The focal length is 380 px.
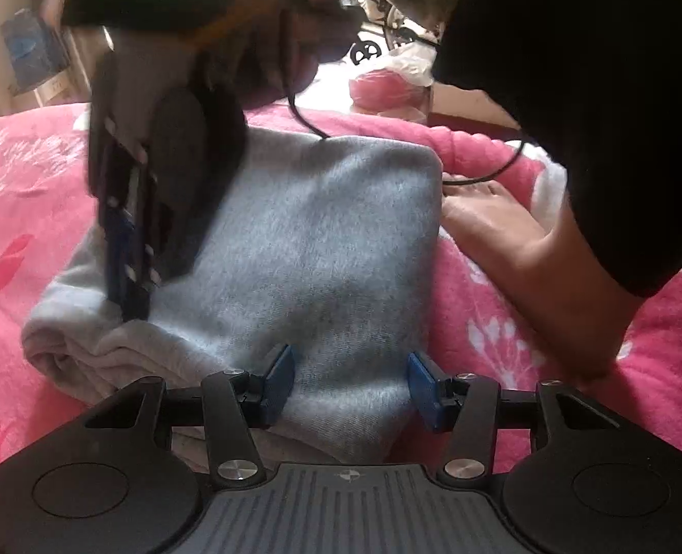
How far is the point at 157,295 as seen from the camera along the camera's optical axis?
17.9 centimetres

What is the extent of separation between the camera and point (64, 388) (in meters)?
0.171

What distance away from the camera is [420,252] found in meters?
0.193

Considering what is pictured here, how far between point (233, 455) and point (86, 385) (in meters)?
0.161

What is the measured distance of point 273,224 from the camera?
201 millimetres

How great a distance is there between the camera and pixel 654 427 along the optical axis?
0.567 ft

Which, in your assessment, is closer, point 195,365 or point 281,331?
point 195,365

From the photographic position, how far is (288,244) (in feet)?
0.630

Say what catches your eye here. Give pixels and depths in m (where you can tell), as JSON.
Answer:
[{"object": "pink floral blanket", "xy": [7, 219]}, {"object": "grey garment", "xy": [319, 249], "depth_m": 0.189}]

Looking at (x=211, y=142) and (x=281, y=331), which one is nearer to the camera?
(x=211, y=142)

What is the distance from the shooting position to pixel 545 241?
0.726ft

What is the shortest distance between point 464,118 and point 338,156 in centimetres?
130.5

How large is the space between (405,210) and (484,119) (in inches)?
51.09

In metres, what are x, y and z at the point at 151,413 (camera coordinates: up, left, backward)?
(-0.030, 0.042, -0.074)

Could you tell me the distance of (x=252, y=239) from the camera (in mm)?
196

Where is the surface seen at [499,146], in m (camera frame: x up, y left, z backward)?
(0.131, -0.160, -0.349)

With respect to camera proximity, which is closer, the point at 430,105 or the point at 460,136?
the point at 460,136

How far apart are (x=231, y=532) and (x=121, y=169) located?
0.589ft
